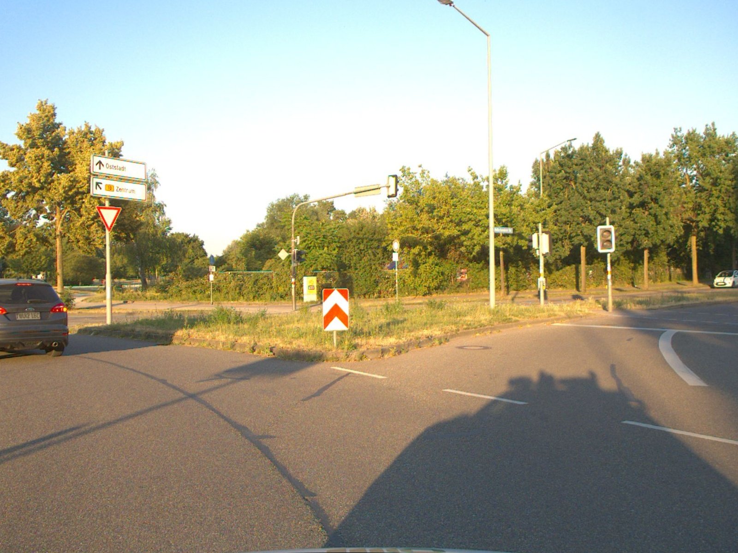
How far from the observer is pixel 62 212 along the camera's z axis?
4023 cm

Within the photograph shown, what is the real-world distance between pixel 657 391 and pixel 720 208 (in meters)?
62.2

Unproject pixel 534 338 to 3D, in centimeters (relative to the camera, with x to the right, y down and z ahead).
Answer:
(393, 140, 1780)

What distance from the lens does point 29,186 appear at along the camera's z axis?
36653 millimetres

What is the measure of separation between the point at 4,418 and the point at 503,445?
211 inches

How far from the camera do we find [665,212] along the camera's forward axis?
6232cm

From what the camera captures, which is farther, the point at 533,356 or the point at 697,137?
the point at 697,137

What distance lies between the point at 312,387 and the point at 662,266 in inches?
3013

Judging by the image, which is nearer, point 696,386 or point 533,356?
point 696,386

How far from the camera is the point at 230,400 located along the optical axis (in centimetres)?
923

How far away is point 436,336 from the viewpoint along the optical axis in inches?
670

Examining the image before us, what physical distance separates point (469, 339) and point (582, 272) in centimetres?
4053

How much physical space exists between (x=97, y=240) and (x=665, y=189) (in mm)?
46194

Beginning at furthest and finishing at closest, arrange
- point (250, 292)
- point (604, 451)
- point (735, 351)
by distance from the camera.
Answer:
point (250, 292), point (735, 351), point (604, 451)

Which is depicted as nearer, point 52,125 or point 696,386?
point 696,386

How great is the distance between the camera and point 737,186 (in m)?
64.5

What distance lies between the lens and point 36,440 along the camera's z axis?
270 inches

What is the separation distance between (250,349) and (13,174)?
28.4m

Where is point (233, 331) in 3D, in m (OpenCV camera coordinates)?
(-3.21, 1.25, 17.55)

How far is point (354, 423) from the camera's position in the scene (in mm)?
7755

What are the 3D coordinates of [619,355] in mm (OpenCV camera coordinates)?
(4709, 1416, 14194)

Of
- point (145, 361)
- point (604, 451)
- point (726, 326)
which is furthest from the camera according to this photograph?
point (726, 326)

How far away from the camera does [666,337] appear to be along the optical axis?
1819 cm
